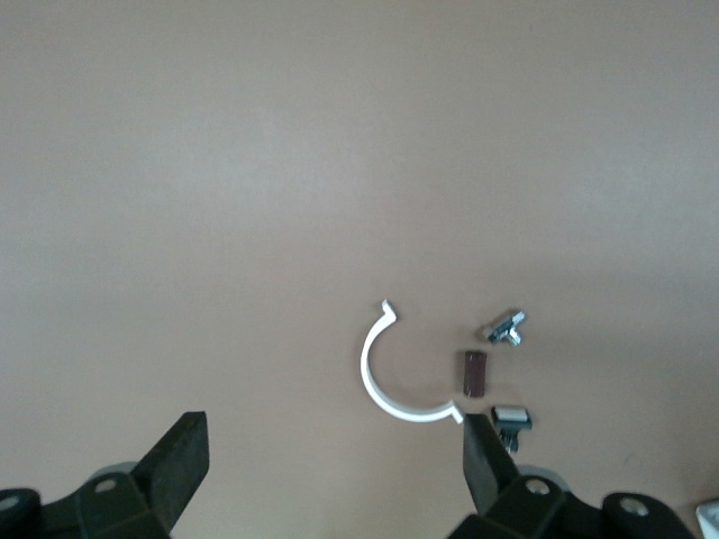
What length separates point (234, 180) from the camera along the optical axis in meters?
0.617

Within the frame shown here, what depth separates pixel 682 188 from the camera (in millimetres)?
560

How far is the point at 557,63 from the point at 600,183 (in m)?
0.164

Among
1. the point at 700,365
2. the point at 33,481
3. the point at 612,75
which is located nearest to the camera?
the point at 612,75

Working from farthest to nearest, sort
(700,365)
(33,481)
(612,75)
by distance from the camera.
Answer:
(33,481) → (700,365) → (612,75)

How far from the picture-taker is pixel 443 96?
0.574 meters

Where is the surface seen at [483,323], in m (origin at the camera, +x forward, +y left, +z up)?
(0.611, -0.169, -0.070)

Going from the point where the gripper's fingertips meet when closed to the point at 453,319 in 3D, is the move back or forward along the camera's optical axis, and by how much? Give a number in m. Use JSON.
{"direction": "forward", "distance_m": 0.450}

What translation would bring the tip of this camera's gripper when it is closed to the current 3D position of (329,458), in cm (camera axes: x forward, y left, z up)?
(49.8, 4.1, -21.9)

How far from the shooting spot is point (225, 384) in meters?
0.663

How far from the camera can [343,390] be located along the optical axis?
25.40 inches

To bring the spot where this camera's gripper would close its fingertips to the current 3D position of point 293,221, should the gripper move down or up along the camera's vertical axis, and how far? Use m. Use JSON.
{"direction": "up", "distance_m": 0.137}

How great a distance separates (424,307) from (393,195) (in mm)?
161

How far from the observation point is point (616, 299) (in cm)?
58.8

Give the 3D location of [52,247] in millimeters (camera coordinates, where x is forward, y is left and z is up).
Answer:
(660, 476, 41)

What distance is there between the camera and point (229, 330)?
650 mm

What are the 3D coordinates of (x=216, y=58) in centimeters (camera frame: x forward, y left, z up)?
(59.6, 20.3, 29.7)

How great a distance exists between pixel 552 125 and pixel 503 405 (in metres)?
0.391

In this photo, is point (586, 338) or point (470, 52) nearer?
point (470, 52)

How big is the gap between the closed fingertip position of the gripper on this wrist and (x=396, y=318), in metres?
0.461

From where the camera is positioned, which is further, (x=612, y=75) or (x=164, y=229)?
(x=164, y=229)

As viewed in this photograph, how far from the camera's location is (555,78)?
1.828ft

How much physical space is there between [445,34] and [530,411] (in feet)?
1.739

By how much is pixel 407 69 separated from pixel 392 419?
0.492m

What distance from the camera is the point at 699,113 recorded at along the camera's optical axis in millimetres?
546

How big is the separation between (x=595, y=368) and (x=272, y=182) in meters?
0.523

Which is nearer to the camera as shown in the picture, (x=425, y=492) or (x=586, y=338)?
(x=586, y=338)
